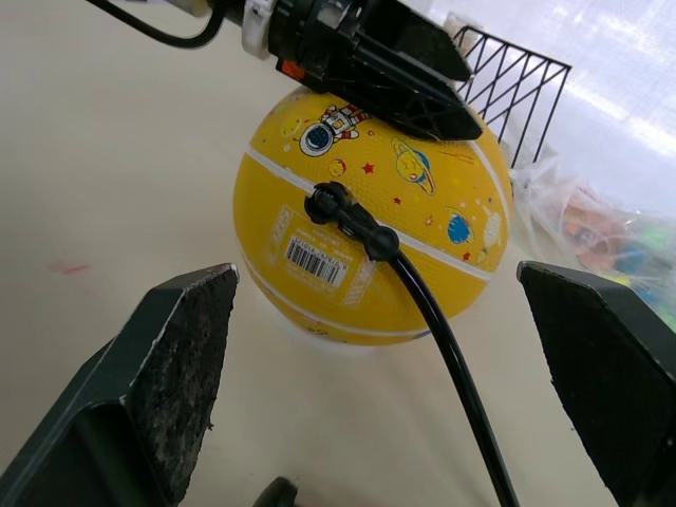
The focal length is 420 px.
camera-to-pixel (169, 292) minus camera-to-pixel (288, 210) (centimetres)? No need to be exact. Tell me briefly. Roughly -13cm.
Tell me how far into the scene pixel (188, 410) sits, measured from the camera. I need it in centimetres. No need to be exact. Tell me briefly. About 7cm from the camera.
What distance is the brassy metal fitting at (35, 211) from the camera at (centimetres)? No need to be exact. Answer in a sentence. This image doesn't seem to have a brassy metal fitting in it.
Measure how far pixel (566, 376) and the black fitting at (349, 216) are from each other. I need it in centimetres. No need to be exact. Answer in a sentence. I get 11cm.
